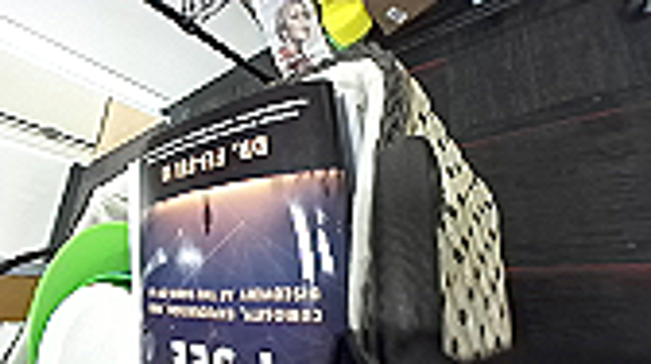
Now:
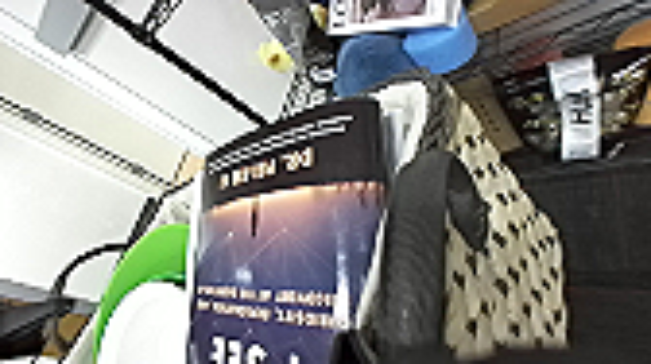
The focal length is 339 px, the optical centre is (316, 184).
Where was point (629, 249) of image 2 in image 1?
[539, 89]
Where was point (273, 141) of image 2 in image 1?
moved
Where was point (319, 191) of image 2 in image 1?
moved
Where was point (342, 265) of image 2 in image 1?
moved
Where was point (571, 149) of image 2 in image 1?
out of view
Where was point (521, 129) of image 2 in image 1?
out of view
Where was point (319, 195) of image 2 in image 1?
moved
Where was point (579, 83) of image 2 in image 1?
out of view
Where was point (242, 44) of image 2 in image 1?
out of view
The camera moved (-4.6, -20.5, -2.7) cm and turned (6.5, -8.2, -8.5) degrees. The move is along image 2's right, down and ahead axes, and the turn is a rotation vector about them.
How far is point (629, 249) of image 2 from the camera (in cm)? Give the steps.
Same point in image 1: (539, 89)
Lens distortion: small
With the camera's turn undone = (539, 89) rotated by (-6.5, 8.2, 8.5) degrees = (621, 161)
Parallax in y = 161 - 249 = -88 px
Pixels from centre = 161 - 184 = -23 px
Depth = (focal length * move down - pixels from centre * move ahead) / parallax = (339 * (-20.5) - (-23) * (-2.7)) / (-88) = (-6949.5 - 62.1) / (-88) = -7011.6 / (-88) = 79.7 cm
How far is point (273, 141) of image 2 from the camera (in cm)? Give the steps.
Same point in image 1: it moved, so can't triangulate
Estimated depth ~ 17.9 cm
